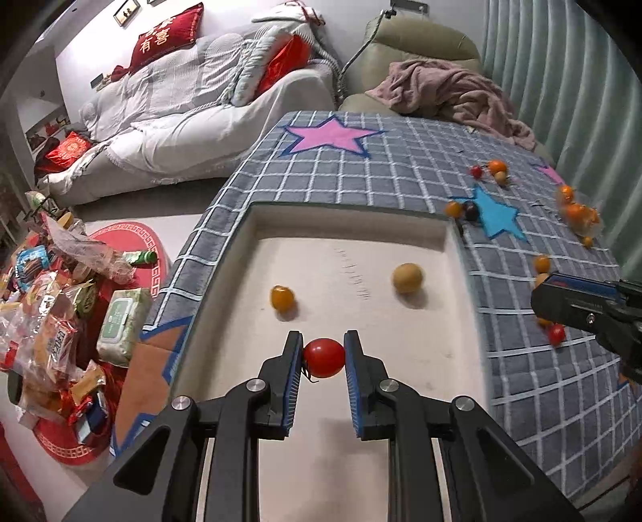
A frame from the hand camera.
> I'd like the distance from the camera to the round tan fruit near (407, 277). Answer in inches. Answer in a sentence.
The distance between the camera and the round tan fruit near (407, 277) comes out to 8 in.
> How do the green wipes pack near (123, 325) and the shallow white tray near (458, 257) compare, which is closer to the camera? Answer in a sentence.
Comparing the green wipes pack near (123, 325) and the shallow white tray near (458, 257), the smaller distance from the camera belongs to the shallow white tray.
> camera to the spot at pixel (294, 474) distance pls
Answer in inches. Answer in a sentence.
The range from the camera to the spot at pixel (294, 474) is 5 in.
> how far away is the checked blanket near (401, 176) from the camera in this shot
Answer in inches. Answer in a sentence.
The checked blanket near (401, 176) lies at roughly 13 in from the camera.
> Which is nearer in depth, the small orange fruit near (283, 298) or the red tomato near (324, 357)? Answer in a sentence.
Looking at the small orange fruit near (283, 298) and the red tomato near (324, 357), the camera sits closer to the red tomato.
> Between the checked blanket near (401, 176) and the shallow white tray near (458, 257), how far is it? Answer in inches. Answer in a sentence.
The distance of the shallow white tray near (458, 257) from the checked blanket near (401, 176) is about 7 in.
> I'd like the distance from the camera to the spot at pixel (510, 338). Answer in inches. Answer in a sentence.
From the lens, the spot at pixel (510, 338) is about 7 in away.
